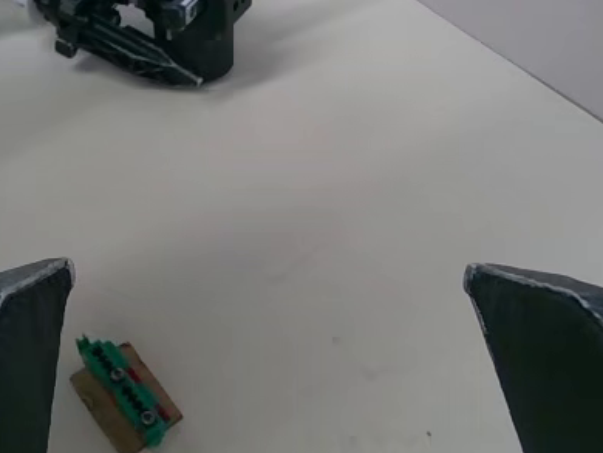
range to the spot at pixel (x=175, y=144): 31 cm
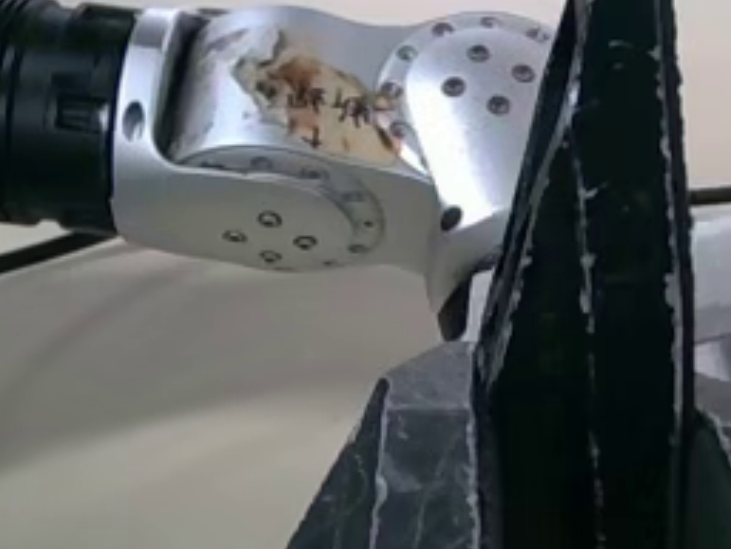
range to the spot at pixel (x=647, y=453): 8 cm
